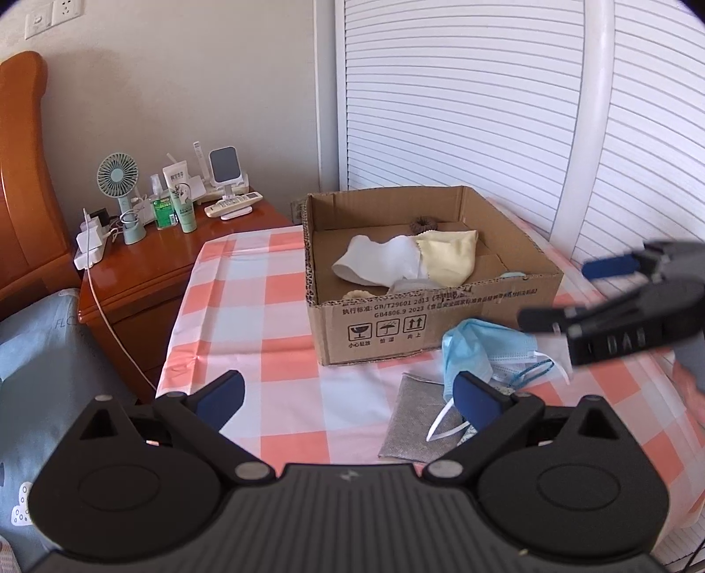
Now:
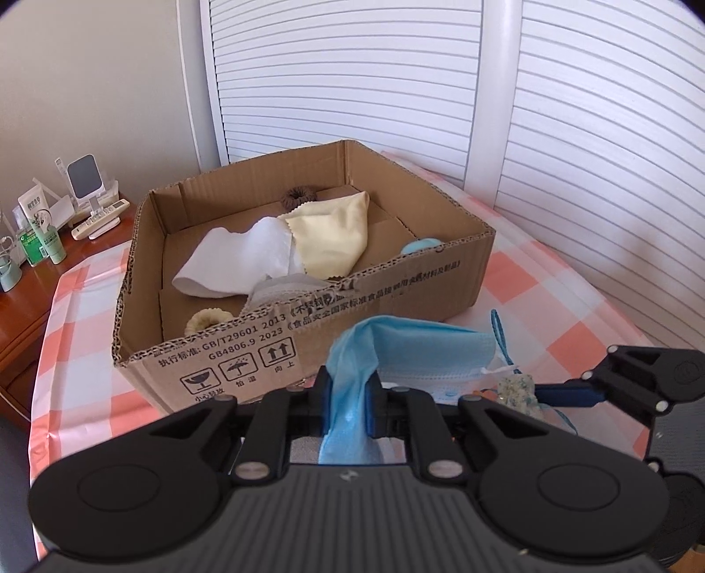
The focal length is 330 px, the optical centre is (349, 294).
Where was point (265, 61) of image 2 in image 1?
[395, 97]
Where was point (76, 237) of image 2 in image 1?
[209, 214]
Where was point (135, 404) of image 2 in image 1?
[285, 347]
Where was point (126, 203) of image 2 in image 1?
[259, 196]
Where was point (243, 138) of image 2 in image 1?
[364, 160]
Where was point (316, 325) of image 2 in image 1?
[443, 310]
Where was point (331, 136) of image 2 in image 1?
[443, 175]
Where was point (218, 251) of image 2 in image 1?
[365, 252]
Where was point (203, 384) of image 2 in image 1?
[360, 334]
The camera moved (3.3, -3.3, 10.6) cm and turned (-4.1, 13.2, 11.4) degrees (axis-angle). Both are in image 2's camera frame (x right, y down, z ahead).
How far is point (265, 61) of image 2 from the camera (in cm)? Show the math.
Match in image 1: (395, 97)
Lens distortion: too large to triangulate
Depth ≈ 56.8 cm
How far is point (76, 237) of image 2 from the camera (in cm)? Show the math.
Match in image 1: (209, 214)
Lens distortion: too large to triangulate
Depth ≈ 44.7 cm
